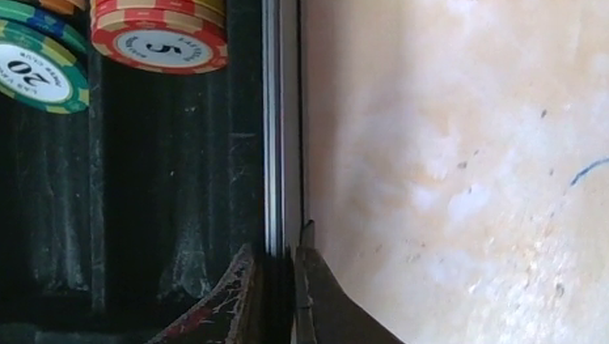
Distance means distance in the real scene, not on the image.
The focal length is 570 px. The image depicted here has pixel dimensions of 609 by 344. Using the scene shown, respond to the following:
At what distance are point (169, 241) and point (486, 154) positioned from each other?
102 millimetres

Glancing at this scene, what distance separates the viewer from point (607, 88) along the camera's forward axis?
171 millimetres

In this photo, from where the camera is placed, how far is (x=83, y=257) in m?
0.178

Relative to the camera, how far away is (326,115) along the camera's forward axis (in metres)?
0.184

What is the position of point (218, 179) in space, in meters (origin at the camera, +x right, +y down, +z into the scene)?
(-0.026, 0.002, 0.172)

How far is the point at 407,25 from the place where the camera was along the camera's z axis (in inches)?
7.08

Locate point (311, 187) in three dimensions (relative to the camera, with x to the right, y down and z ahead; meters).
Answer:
(0.002, 0.005, 0.186)

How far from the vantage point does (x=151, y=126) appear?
175mm

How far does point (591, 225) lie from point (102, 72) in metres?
0.154

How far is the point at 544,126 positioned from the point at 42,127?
0.514 feet

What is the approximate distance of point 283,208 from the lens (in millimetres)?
135

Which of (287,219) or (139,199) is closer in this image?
(287,219)

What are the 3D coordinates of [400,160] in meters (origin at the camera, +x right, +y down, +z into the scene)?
(0.030, -0.004, 0.181)

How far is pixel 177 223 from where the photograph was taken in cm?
17.6

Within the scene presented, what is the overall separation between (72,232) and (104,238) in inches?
0.74

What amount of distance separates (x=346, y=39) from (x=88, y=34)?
3.09 inches

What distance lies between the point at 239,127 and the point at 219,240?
0.121ft

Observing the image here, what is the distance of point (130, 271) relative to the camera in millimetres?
174

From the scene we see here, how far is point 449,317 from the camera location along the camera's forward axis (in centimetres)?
18.0

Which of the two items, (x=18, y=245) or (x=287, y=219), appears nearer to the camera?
(x=287, y=219)

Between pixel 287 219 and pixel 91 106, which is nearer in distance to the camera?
pixel 287 219
